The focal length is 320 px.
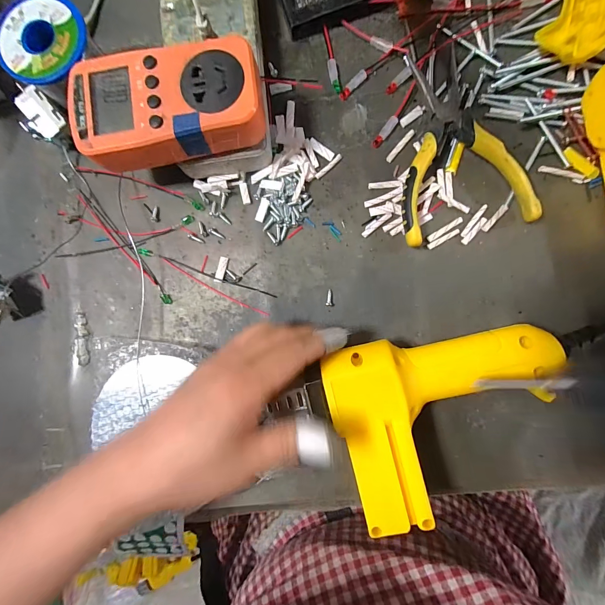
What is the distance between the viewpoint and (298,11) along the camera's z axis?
10.19 inches

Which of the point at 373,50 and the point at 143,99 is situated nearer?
the point at 143,99

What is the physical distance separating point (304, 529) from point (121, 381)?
0.22 meters

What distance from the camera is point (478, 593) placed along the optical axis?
0.629ft

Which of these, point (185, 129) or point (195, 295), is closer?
point (185, 129)

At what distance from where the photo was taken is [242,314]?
0.858 feet

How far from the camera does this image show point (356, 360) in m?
0.21

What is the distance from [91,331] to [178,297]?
8.0 cm

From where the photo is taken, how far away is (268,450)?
0.17 metres

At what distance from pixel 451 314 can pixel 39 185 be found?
37.2 cm

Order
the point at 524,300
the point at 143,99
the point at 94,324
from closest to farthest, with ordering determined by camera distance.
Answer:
the point at 143,99 → the point at 524,300 → the point at 94,324

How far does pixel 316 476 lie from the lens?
0.25 metres

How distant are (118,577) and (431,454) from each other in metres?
1.09

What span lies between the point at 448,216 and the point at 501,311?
0.09 m

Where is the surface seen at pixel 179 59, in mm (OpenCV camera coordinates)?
(-80, -158, 206)

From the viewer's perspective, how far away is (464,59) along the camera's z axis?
0.26 metres

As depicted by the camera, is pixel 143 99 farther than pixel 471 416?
No

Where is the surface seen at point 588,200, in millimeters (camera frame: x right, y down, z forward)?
(224, -80, 248)

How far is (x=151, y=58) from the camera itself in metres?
0.21

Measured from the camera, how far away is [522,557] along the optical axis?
31.5cm

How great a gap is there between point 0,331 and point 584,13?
54.3 cm

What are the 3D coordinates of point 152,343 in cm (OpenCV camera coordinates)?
(-11.8, 3.2, 24.7)

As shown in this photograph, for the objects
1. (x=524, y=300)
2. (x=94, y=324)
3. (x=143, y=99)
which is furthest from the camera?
(x=94, y=324)
